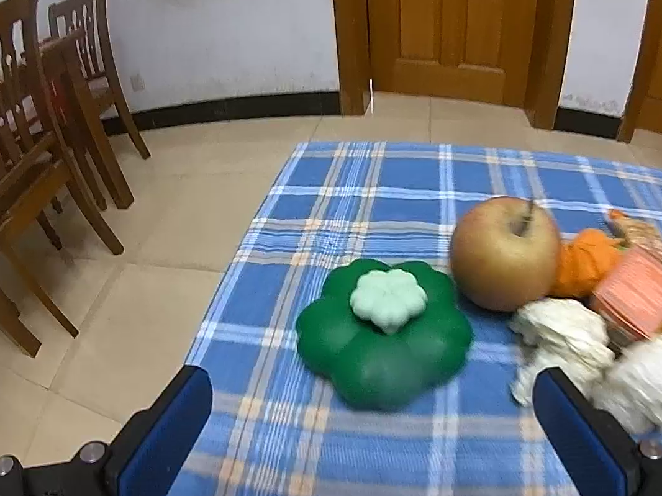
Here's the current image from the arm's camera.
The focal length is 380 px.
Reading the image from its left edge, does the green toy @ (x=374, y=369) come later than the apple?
no

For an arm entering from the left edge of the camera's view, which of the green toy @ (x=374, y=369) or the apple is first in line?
the green toy

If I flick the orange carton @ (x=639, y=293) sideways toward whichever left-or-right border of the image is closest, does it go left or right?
right

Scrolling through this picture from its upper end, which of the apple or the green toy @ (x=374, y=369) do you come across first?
the apple

